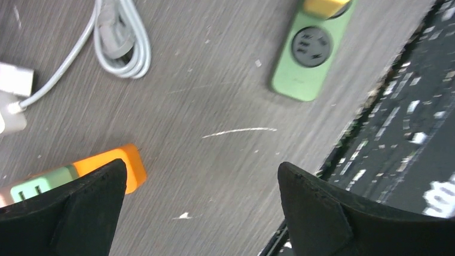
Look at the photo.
Gripper fixed: must the yellow plug move left to align with it? Write 1 for yes and 0 for no.
Answer:
1
If the gripper's fingertips can go 10 inches, is the socket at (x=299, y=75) close enough to reach in a straight line? Write 1 for yes and 0 for no.
Answer:
1
Does the socket need to move down or up in the image so that it reaches the yellow plug?
Answer:
up
